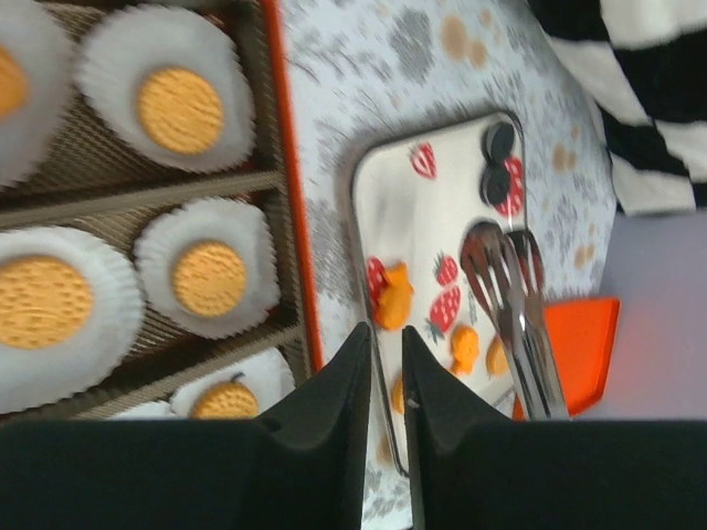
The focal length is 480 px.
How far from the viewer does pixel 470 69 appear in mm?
472

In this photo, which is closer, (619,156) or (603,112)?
(603,112)

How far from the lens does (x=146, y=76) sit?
273mm

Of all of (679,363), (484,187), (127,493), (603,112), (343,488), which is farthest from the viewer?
(679,363)

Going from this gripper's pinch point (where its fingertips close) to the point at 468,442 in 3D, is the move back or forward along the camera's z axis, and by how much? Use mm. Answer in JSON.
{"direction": "back", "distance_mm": 108}

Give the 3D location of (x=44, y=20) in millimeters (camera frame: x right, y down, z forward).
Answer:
(-145, -116, 237)

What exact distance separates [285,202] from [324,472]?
263 millimetres

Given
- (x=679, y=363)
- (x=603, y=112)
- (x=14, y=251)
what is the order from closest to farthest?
(x=14, y=251)
(x=603, y=112)
(x=679, y=363)

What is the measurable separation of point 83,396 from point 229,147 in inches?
6.40

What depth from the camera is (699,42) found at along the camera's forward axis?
40.2 centimetres

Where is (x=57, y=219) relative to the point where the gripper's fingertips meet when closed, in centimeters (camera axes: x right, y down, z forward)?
(-15.1, -4.2, 8.9)

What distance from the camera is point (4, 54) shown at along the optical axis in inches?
9.08

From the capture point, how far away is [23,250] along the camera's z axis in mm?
249

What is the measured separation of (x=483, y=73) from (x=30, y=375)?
18.10 inches

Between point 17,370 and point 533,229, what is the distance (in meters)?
0.550

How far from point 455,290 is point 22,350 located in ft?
1.246

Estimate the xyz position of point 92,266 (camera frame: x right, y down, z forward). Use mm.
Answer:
(-141, 1, 270)

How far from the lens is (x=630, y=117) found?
53.8 centimetres

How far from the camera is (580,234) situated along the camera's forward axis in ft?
2.327

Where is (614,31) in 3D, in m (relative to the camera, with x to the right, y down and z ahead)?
(0.242, -0.217, 0.419)

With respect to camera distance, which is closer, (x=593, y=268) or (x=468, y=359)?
(x=468, y=359)

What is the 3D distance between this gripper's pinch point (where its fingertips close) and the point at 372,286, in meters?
0.277

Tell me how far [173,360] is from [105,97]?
0.498ft

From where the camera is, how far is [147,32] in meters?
0.268

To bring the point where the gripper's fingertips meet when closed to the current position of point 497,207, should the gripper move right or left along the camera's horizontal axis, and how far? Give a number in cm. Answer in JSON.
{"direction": "right", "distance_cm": 15.1}

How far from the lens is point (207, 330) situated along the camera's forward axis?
1.020 ft
